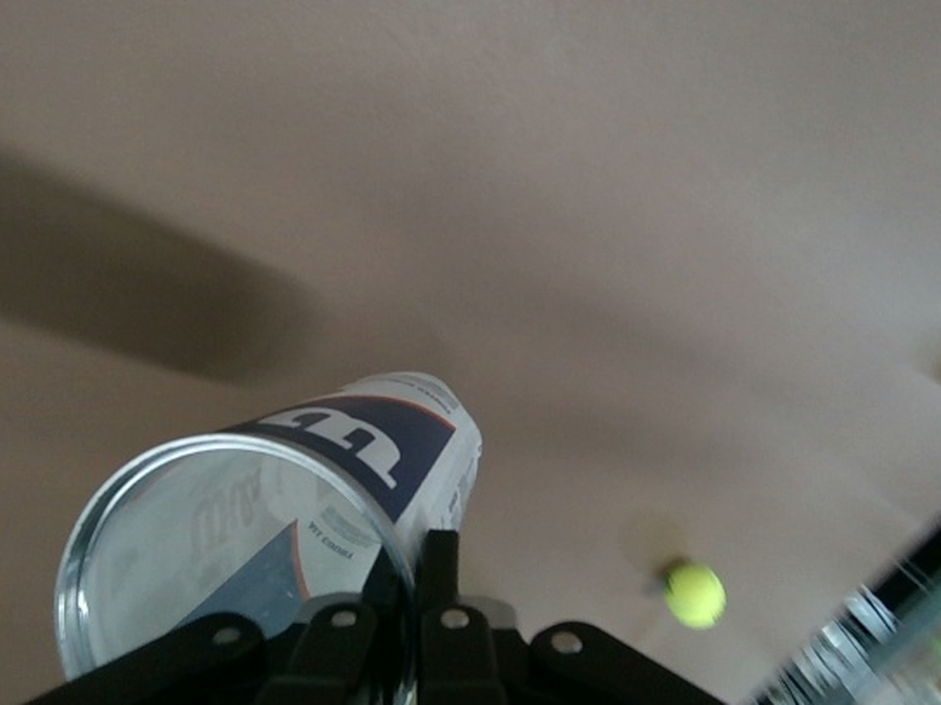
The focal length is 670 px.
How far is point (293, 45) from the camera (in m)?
0.315
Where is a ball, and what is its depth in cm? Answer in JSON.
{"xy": [692, 586], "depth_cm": 76.2}
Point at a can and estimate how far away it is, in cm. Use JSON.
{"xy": [257, 517], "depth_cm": 21.7}
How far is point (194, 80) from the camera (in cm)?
30.5
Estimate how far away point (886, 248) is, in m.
0.617
